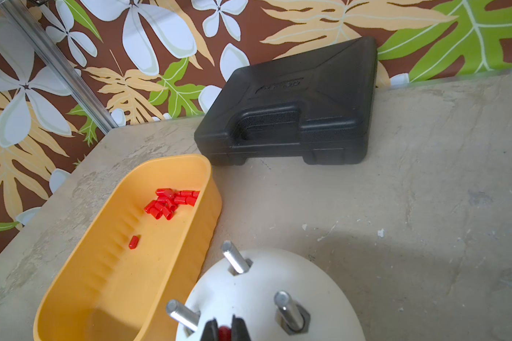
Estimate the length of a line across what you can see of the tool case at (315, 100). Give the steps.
True size: about 22.6 cm
Endpoints: (214, 101), (372, 100)
Size in pixels = sqrt((372 - 214)^2 + (101 - 100)^2) = 158 px
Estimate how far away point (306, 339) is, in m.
0.116
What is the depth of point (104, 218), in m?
0.341
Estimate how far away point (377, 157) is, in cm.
29.1
